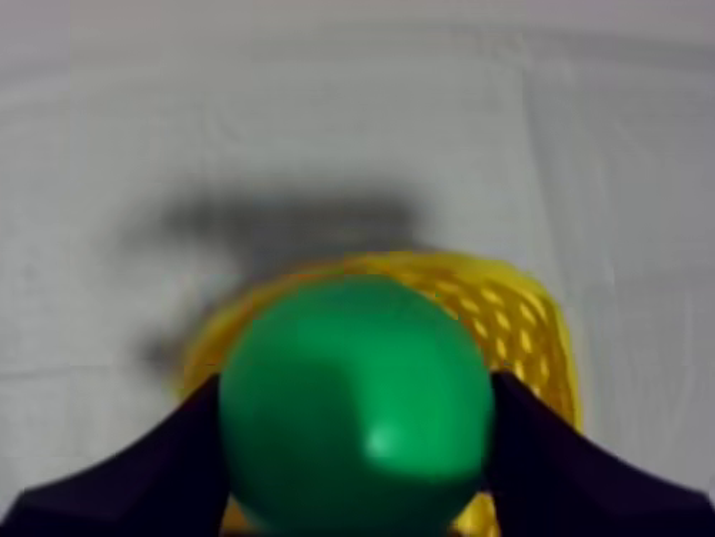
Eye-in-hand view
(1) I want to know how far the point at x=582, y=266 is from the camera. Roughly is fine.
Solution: That's 37 centimeters.
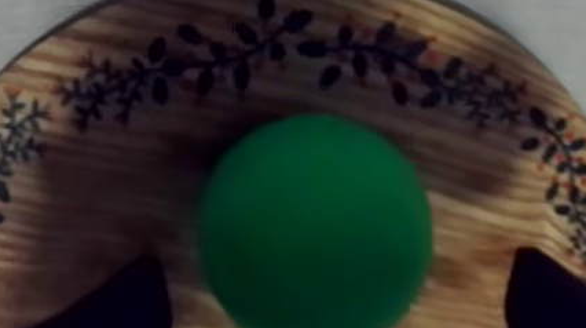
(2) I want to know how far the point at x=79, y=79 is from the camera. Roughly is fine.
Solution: That's 14 centimeters.
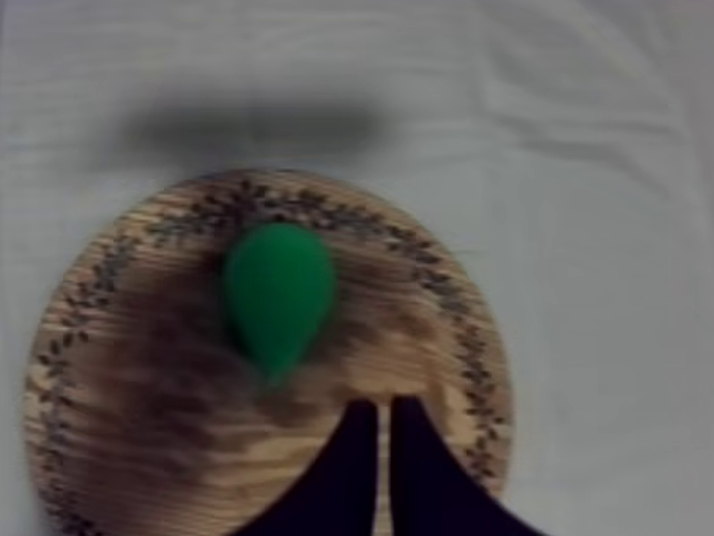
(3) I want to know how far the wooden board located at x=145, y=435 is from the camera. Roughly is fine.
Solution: That's 34 centimeters.
